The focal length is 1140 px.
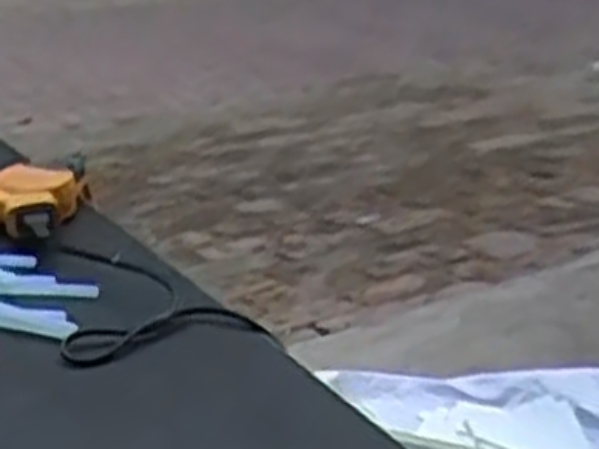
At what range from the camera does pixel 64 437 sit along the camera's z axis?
22.81 inches

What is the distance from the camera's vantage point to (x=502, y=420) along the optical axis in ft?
4.871

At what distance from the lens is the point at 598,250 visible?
218.0 cm

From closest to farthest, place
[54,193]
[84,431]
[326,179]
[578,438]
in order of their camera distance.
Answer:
[84,431]
[54,193]
[578,438]
[326,179]

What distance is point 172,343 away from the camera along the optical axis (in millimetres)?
652

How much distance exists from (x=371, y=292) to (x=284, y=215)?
512 mm

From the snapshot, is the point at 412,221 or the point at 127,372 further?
the point at 412,221

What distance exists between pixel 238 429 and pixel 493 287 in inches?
54.61

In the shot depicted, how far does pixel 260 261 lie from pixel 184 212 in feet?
0.787

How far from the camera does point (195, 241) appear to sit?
2.090m

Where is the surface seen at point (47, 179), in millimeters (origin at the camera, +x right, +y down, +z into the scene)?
(-185, -33, 821)

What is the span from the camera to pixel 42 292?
28.42 inches

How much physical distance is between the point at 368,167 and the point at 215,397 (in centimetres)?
221.1

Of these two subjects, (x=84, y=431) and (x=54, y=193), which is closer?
(x=84, y=431)

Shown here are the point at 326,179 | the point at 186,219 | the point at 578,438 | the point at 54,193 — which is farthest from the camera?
the point at 326,179

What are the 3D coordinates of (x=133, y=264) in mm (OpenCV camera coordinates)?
(-106, 26, 720)

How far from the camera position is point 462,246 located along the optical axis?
6.795 ft

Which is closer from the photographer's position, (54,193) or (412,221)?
(54,193)

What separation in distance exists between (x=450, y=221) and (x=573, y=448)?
0.793 meters

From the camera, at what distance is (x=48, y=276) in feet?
2.406

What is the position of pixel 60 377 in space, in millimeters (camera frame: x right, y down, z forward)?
(-135, 87, 636)

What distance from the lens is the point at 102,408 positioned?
1.970 feet

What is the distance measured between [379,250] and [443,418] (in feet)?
2.091
